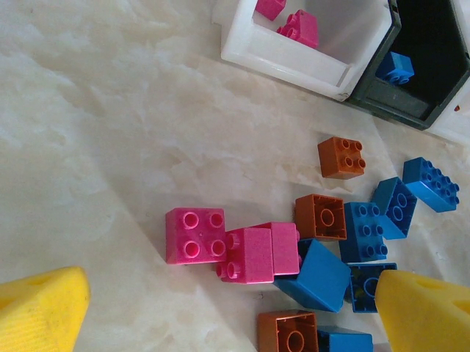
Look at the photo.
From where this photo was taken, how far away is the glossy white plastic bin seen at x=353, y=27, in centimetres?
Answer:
24.3 centimetres
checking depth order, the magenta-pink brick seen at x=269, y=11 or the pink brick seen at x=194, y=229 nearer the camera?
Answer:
The pink brick
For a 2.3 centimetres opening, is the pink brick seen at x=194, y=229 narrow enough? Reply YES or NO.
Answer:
NO
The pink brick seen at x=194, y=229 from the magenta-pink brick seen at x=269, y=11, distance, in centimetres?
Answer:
21.9 centimetres
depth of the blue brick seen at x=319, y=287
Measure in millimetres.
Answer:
182 millimetres
